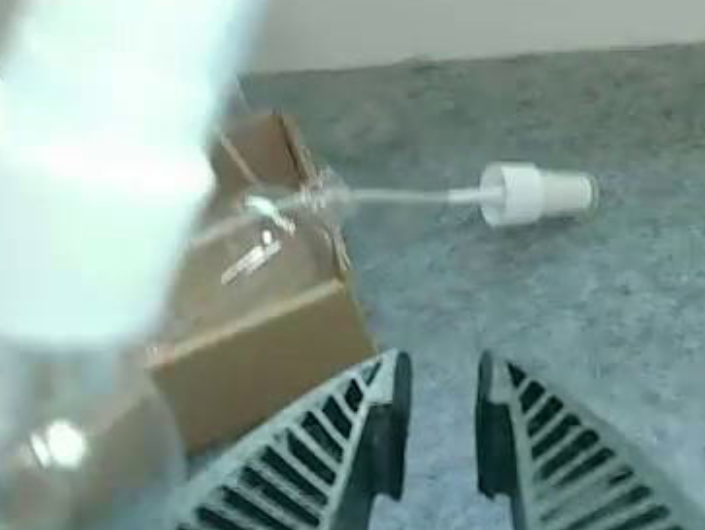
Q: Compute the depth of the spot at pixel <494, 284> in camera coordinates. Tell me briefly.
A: It's roughly 313 mm from the lens.
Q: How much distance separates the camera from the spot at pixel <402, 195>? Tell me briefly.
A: That's 381 mm.
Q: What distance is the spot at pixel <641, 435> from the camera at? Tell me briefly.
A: The camera is 239 mm from the spot at pixel <641, 435>.
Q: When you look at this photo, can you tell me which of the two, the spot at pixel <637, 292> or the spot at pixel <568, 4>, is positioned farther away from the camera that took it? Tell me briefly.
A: The spot at pixel <568, 4>, it's more distant.
